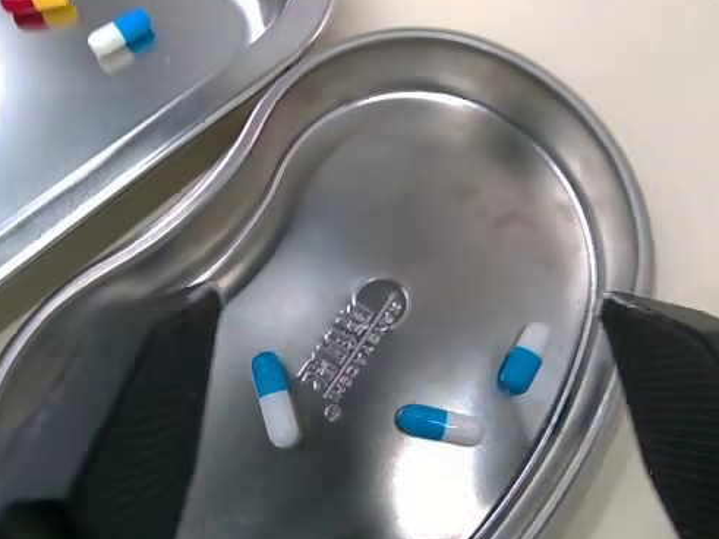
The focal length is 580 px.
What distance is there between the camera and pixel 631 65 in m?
0.18

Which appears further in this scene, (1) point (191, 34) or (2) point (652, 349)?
(1) point (191, 34)

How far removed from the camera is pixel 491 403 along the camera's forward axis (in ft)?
0.47

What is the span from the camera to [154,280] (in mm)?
143

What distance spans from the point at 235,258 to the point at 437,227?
57 mm

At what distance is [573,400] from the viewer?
12.9 cm

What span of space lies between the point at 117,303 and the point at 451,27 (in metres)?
0.13

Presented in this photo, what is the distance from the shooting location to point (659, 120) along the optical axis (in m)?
0.17

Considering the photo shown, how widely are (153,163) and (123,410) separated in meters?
0.10

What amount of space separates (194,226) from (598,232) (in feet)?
0.35

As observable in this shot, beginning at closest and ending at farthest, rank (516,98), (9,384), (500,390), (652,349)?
(652,349), (9,384), (500,390), (516,98)

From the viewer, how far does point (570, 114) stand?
16.1 centimetres

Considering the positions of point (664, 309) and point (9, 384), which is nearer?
point (664, 309)

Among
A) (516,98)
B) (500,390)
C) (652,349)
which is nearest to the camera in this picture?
(652,349)

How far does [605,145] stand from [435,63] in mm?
56

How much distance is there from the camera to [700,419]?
0.07 meters

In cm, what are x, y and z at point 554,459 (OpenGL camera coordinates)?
(4.2, -4.1, -12.2)

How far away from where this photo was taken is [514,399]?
0.465ft

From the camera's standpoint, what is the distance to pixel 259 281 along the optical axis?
15.4 cm

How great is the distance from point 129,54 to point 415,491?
0.16 m

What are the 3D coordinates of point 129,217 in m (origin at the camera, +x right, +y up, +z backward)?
(-0.062, 0.014, -0.153)

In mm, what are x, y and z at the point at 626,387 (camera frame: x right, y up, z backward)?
(45, -20, -95)

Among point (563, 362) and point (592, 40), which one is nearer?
point (563, 362)
